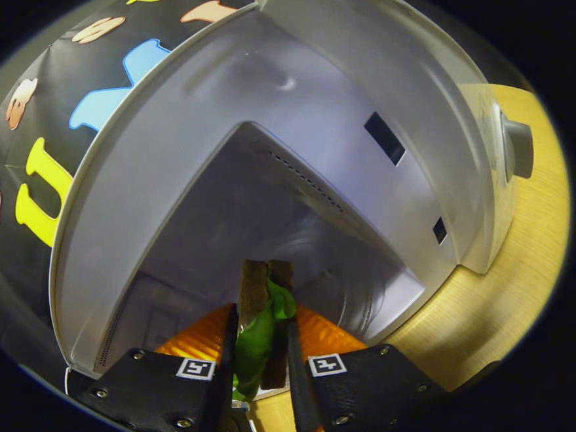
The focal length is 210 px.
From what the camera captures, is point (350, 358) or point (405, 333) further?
point (405, 333)

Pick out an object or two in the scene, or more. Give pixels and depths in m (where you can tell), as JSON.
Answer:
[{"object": "white microwave", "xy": [291, 138]}, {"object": "orange ribbed plate", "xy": [321, 338], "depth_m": 0.085}, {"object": "green lettuce leaf", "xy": [259, 328], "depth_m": 0.090}, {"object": "pale wooden table", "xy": [527, 250]}]

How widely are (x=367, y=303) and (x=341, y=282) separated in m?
0.038

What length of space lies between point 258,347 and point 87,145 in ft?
1.971

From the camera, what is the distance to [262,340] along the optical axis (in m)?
0.086

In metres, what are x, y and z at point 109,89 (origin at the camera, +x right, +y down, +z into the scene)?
(-0.417, -0.369, 0.290)

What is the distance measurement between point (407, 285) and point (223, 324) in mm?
133

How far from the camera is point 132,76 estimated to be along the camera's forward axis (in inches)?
11.83

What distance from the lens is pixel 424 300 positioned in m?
0.135

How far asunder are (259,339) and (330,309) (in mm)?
108

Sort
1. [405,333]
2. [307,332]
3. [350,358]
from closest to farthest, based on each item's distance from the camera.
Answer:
[350,358] → [307,332] → [405,333]

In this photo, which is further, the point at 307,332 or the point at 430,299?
the point at 430,299

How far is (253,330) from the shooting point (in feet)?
0.289

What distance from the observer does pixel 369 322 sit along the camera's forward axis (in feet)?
0.466

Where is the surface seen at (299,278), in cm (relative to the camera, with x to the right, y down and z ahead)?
(1.4, 7.7, 22.3)

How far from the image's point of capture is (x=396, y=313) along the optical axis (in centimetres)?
13.2

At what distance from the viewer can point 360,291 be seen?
16.7cm

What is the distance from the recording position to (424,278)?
0.122 m
